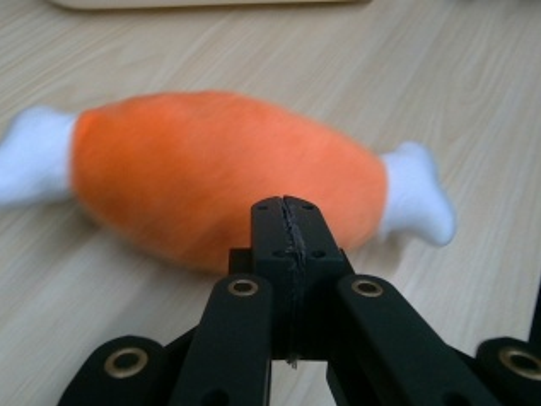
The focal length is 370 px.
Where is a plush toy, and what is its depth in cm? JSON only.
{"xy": [229, 174], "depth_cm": 13.0}
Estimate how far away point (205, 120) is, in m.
0.132
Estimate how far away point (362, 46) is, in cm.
24.6
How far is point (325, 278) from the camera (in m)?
0.080
